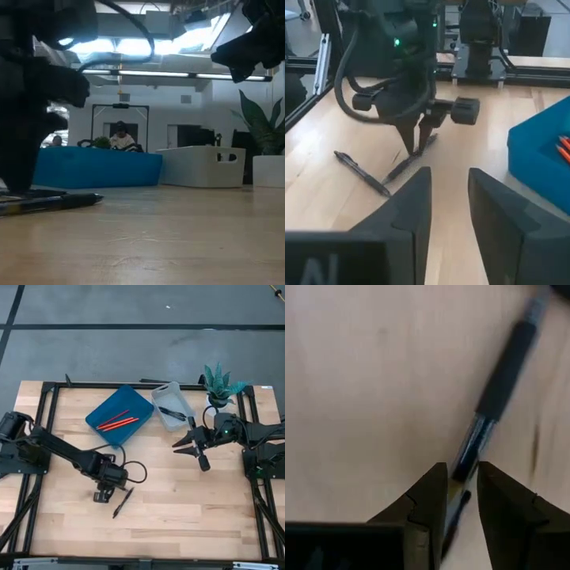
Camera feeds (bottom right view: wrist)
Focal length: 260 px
For a straight-on approach to the black pen at column 492, row 404, what lateral and vertical repositioning does the gripper need first? I need it in centimeters. -> 1.3cm right, 2.9cm up
how far forward must the claw go to be level with the black pen at column 492, row 404
I need it in centimeters. -> 0.7cm
